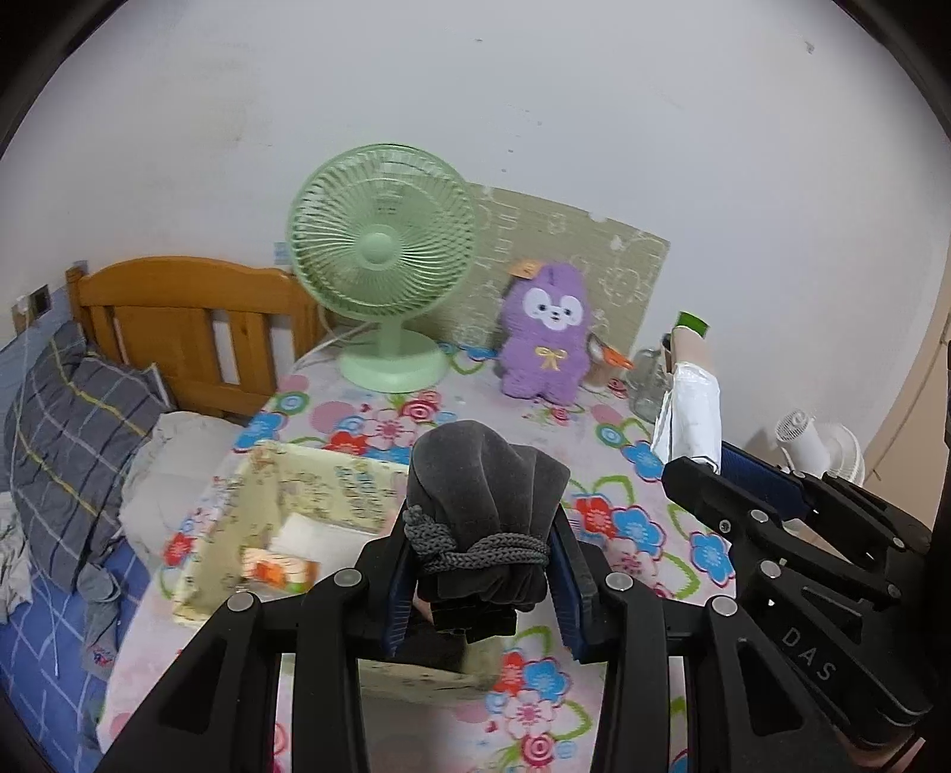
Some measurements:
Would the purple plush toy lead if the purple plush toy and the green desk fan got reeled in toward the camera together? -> No.
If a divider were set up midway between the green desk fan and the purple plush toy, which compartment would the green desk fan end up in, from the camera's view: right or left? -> Left.
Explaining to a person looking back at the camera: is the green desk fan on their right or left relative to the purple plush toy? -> Right.
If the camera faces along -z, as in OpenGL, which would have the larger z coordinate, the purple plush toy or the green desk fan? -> The green desk fan.
